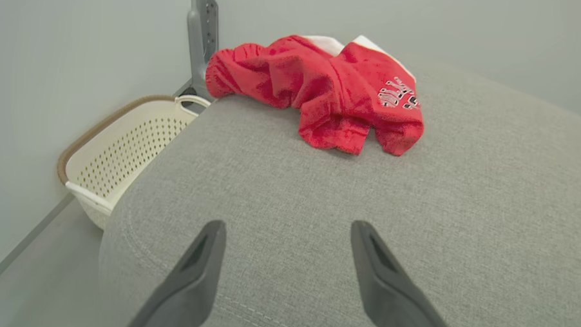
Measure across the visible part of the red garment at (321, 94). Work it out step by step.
Physical size ≈ 23.2 cm
Opposite edges: (209, 91), (415, 97)
Size in pixels = √((415 - 209)² + (97 - 91)²) = 206 px
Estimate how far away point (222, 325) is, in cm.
22.9
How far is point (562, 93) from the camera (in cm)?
67.5
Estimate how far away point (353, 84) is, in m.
0.281
